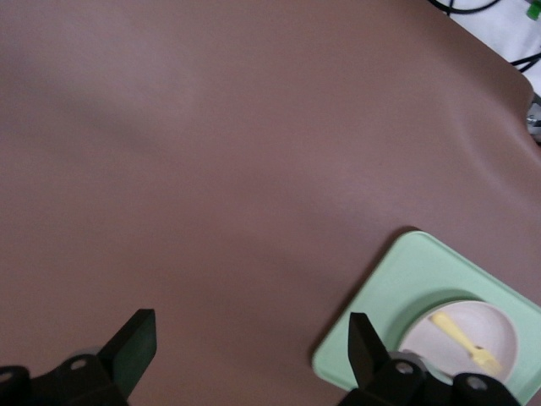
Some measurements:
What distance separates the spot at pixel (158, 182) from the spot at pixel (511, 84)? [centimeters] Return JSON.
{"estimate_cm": 48.1}

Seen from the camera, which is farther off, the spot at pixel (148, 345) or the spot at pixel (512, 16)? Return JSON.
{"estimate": "spot at pixel (512, 16)"}

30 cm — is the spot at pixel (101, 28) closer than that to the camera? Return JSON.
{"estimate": false}

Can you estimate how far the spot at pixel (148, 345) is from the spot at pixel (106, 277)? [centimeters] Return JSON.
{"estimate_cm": 32.4}

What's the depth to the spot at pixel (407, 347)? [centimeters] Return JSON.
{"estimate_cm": 50.2}

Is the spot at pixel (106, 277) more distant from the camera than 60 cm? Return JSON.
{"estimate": false}

